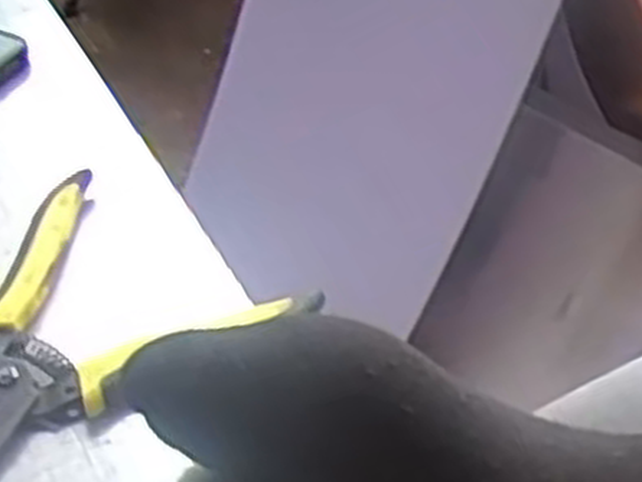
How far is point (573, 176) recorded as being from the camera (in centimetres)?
122.4

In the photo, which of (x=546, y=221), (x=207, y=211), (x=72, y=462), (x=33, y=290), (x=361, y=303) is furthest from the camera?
(x=361, y=303)

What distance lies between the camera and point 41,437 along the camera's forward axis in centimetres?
40.4

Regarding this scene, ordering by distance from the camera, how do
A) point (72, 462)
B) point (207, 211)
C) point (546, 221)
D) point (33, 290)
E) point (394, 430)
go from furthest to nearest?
point (207, 211), point (546, 221), point (33, 290), point (72, 462), point (394, 430)

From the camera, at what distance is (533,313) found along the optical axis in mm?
1239

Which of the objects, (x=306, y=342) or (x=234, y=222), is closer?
(x=306, y=342)

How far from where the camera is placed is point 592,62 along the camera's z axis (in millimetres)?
1120

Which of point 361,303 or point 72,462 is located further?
point 361,303

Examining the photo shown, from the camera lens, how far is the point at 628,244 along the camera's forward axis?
47.64 inches

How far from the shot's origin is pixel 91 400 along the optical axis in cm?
41.2

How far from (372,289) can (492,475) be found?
6.193 ft

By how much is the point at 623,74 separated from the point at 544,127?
0.142 meters

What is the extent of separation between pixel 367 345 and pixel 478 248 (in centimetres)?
97.0

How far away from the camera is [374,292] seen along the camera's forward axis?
7.271 feet

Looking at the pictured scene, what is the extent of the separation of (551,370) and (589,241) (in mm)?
149

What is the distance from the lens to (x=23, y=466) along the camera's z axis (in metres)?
0.395

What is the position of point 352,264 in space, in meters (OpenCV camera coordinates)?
(0.060, 0.045, 2.167)

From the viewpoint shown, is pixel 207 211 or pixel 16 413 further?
pixel 207 211

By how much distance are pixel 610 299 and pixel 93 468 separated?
925 millimetres

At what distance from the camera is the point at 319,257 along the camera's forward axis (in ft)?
6.894

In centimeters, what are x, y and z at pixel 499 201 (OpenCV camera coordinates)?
(20.1, -4.5, 129.1)

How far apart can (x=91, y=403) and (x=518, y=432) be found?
0.528 feet

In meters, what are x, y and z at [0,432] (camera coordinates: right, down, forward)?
(-0.116, 0.069, 0.403)
